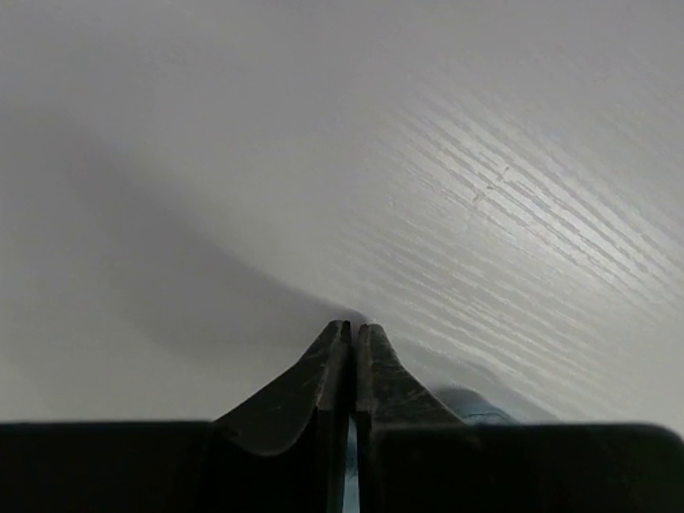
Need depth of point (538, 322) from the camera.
I'd say 15.2 cm.

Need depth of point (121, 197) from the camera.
I'd say 14.0 cm.

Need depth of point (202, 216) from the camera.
I'd say 14.2 cm.

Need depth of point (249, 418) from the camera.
I'd say 8.0 cm.

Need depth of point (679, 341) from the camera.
I'd say 15.5 cm.

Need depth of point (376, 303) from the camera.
I'd say 14.9 cm.

